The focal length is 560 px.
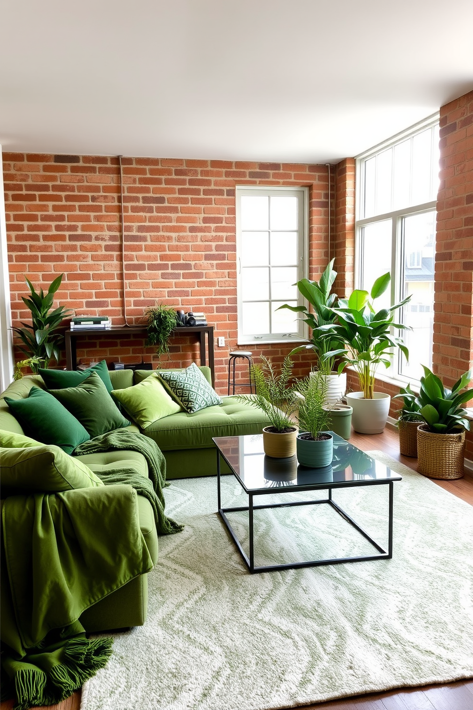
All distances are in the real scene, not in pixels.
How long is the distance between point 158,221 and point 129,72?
2438 mm

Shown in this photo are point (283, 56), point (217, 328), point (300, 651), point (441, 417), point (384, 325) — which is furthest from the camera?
point (217, 328)

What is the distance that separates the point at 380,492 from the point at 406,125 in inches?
121

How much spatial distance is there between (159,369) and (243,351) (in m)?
1.75

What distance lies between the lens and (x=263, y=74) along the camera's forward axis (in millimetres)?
3508

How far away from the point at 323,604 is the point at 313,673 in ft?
1.42

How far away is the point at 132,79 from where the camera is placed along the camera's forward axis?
11.7 ft

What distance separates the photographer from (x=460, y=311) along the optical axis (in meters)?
4.06

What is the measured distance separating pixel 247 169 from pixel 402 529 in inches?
168

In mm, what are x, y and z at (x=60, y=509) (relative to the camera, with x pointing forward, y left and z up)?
(2020, 634, -555)

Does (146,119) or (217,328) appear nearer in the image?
(146,119)

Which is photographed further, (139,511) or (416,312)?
(416,312)

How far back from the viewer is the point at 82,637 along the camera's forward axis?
2.05 metres

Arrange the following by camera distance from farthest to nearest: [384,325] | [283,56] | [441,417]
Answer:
[384,325], [441,417], [283,56]

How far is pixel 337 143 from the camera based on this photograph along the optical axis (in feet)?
17.3

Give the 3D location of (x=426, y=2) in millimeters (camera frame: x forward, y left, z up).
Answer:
(2629, -893, 1650)

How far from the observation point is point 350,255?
6.04 metres

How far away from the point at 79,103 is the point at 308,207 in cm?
300

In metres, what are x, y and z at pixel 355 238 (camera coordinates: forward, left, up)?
(6.02, -1.28, 1.25)

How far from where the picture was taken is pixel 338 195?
617 centimetres

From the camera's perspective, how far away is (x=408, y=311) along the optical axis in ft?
16.9

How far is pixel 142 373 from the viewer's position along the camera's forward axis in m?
4.25

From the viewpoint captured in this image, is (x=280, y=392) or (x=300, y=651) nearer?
(x=300, y=651)
